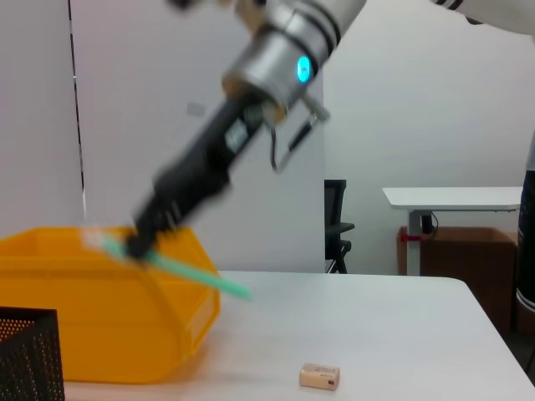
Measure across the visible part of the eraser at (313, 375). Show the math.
True span ≈ 3.4 cm
Endpoints: (299, 374), (339, 379)
Span in pixels = √((339 - 299)² + (379 - 374)²) = 40 px
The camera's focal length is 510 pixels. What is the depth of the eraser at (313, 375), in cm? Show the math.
Depth = focal length · true span / span in pixels = 510 · 3.4 / 40 = 43.4 cm
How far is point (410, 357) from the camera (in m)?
0.50
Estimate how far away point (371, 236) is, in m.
2.63
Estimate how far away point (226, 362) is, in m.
0.50
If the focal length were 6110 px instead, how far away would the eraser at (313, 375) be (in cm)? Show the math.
Depth = focal length · true span / span in pixels = 6110 · 3.4 / 40 = 519.4 cm
